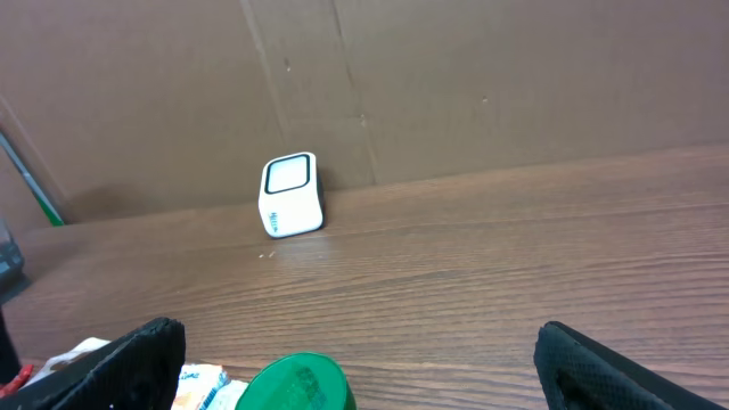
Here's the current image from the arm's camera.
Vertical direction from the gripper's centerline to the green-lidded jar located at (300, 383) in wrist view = down
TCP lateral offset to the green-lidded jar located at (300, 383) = left 3.4 centimeters
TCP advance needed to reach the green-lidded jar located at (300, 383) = 7.0 centimeters
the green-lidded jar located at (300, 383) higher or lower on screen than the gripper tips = lower
